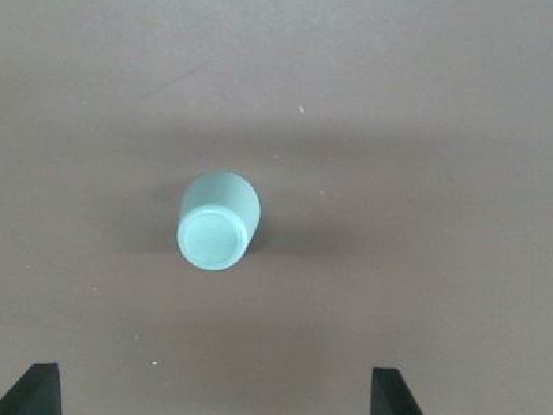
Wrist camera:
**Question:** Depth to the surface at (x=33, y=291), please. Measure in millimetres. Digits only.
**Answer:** 522

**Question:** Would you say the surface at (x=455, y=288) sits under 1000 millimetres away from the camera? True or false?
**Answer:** true

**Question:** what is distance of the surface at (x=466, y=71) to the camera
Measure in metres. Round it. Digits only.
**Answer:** 0.47

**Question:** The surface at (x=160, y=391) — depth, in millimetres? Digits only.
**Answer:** 555

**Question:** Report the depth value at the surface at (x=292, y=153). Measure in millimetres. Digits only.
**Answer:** 489

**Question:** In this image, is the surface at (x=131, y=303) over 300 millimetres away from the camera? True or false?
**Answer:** true

